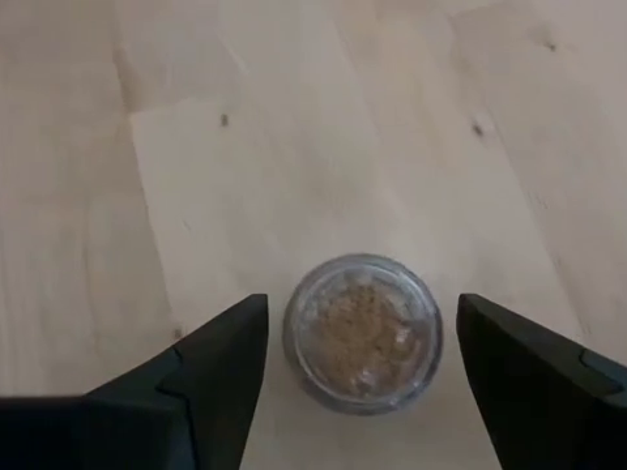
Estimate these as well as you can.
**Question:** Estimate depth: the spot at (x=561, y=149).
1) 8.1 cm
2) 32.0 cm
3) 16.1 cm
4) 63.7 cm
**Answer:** 3)

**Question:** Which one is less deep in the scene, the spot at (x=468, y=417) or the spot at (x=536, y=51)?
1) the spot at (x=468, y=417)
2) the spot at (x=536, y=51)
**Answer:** 1)

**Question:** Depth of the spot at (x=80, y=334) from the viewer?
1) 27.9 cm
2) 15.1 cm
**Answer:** 2)

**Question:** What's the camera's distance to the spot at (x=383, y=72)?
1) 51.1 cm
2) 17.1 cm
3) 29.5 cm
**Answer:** 2)

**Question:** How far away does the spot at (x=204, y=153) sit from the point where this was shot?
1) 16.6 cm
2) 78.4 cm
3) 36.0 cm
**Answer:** 1)

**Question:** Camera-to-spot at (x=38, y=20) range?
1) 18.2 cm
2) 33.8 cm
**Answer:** 1)

